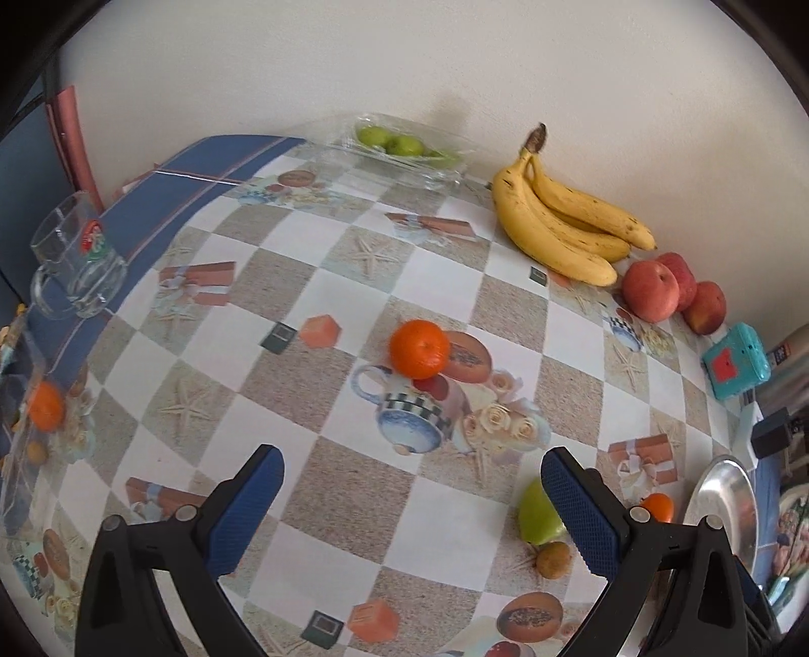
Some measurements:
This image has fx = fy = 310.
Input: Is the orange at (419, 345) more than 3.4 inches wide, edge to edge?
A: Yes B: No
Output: B
